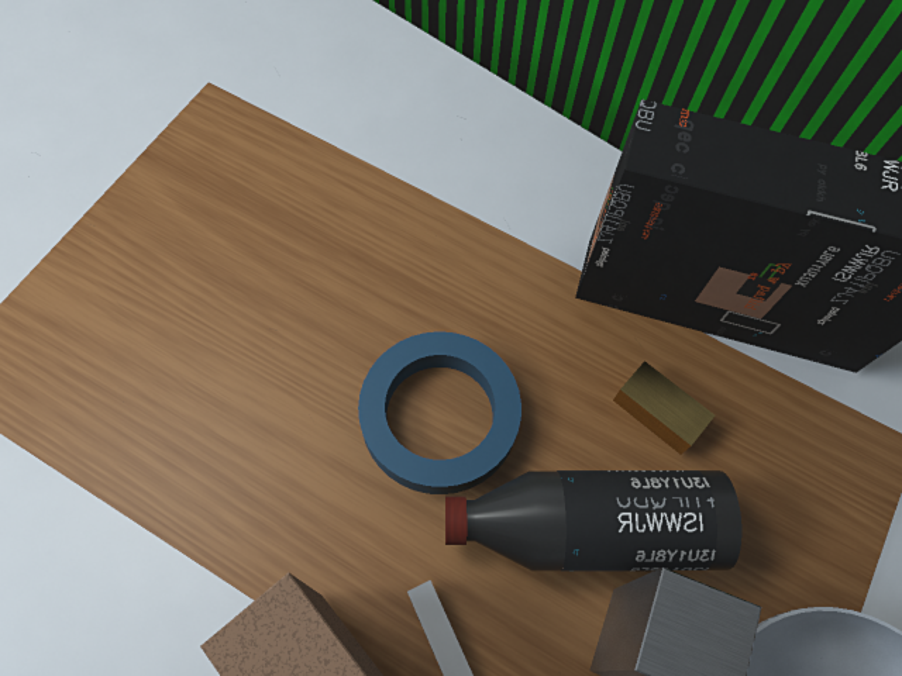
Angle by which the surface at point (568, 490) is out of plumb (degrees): 65°
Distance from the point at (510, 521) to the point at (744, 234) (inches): 9 in
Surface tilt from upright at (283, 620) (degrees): 90°
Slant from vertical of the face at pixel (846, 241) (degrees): 0°
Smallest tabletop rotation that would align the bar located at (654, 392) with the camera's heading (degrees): 51°
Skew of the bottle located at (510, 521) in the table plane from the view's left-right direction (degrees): 0°
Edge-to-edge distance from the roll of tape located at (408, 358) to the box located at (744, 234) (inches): 3 in
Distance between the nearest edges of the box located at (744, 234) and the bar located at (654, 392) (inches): 2 in
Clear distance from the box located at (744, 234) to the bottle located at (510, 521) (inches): 5 in
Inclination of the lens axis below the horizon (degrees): 66°
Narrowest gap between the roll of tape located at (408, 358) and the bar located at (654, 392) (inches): 3 in
